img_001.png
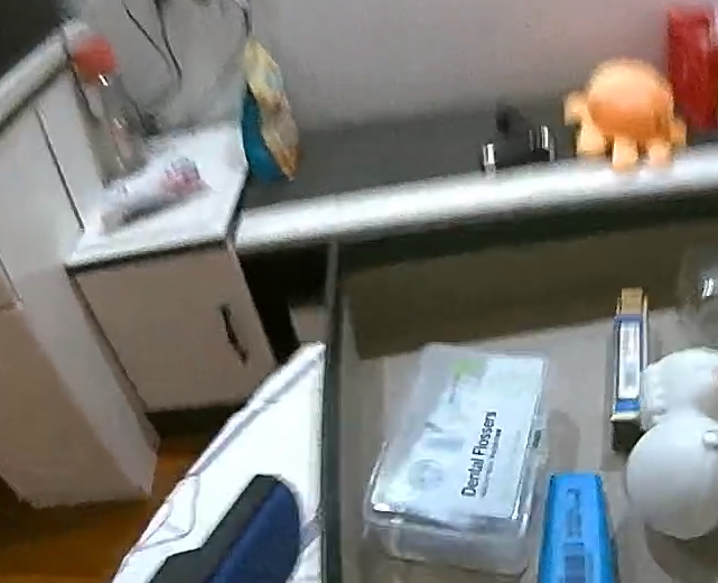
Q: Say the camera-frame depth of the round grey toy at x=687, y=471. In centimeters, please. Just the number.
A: 20.4
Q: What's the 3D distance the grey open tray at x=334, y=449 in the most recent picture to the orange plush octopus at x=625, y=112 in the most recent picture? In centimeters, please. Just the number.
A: 92.4
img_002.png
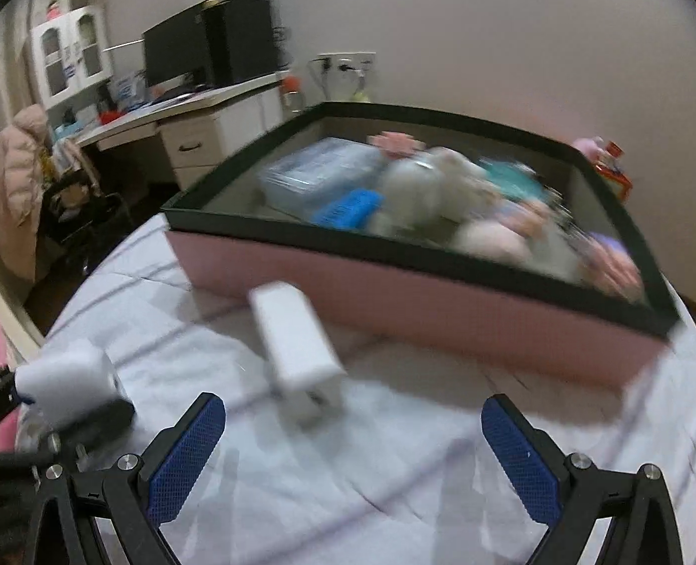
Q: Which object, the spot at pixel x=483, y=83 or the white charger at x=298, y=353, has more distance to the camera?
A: spot at pixel x=483, y=83
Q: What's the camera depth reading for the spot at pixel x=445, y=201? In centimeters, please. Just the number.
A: 18.0
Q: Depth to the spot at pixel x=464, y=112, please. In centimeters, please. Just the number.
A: 103.9
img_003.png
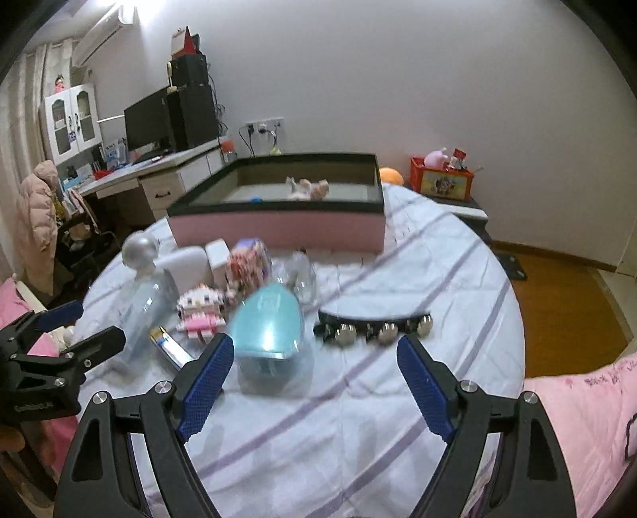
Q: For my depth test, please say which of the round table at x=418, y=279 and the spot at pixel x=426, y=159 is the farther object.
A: spot at pixel x=426, y=159
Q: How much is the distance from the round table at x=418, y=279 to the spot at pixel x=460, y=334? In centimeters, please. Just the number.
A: 7.3
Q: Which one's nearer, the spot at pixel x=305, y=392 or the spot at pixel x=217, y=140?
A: spot at pixel x=305, y=392
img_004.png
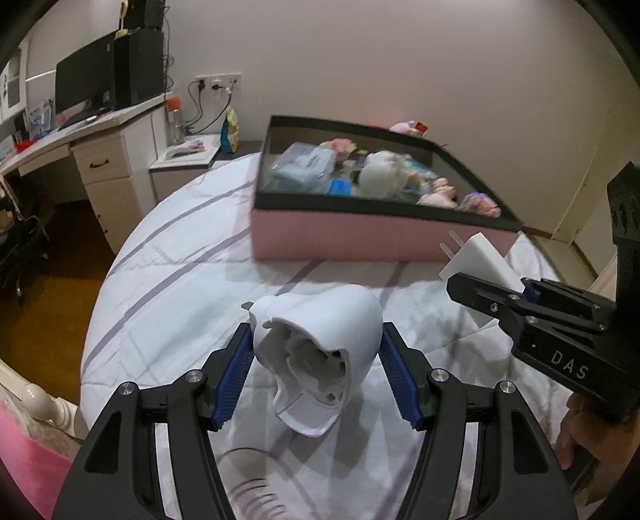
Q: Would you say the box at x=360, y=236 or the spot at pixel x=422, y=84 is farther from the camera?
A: spot at pixel x=422, y=84
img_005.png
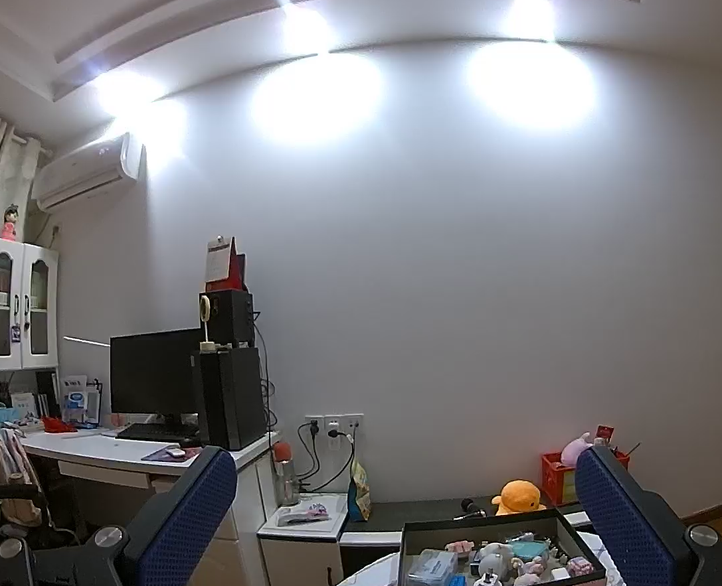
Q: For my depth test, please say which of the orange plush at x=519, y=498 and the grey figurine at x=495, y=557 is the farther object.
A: orange plush
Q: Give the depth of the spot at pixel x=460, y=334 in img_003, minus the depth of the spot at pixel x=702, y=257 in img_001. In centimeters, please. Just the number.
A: -14.7
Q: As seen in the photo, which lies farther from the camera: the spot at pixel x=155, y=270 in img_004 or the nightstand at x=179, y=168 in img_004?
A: nightstand at x=179, y=168 in img_004
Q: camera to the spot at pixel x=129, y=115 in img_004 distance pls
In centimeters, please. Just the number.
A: 60.2
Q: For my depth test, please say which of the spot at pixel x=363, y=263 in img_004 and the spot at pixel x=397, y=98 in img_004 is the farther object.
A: spot at pixel x=397, y=98 in img_004
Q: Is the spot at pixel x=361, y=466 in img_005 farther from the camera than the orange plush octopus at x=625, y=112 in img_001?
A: yes
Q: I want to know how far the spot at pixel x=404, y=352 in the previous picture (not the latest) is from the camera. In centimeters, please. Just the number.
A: 9.1
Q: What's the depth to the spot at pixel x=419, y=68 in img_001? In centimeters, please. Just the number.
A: 126.7
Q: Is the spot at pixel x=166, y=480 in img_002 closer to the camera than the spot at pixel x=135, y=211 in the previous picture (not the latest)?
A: yes
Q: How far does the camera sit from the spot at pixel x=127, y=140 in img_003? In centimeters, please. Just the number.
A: 122.6
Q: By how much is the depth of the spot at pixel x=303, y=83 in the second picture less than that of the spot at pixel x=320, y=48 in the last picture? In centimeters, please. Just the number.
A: 71.9
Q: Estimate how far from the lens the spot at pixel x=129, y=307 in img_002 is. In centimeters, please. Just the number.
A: 17.4
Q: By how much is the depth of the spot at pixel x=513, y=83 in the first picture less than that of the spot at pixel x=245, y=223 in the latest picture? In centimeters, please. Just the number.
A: 54.1
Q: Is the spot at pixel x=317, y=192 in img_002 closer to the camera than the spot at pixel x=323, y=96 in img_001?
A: yes
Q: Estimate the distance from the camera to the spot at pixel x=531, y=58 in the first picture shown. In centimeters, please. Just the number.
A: 124.2
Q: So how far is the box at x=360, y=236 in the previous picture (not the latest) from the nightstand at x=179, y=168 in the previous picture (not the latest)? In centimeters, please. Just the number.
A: 101.2
